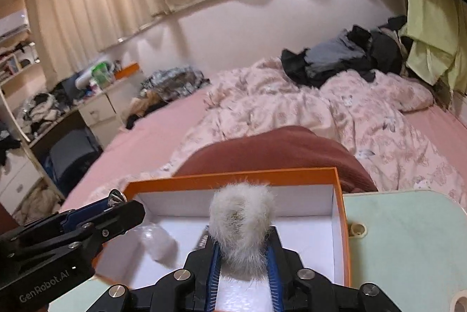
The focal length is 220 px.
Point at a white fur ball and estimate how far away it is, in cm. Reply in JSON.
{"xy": [242, 207], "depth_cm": 10.8}
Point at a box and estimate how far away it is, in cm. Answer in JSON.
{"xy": [311, 221], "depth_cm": 21.0}
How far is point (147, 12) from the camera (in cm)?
94.5
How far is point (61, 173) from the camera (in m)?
1.245
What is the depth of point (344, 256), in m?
0.120
